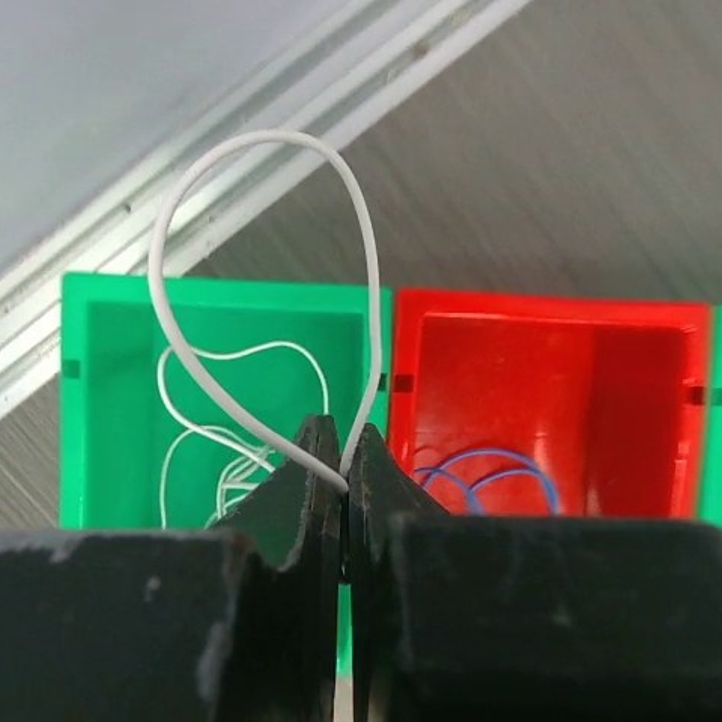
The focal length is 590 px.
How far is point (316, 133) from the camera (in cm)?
29.8
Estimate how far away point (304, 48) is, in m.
0.32
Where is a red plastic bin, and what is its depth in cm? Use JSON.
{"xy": [588, 387], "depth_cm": 29.4}
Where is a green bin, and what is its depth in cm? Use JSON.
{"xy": [118, 424], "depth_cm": 24.0}
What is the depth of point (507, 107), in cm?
28.9
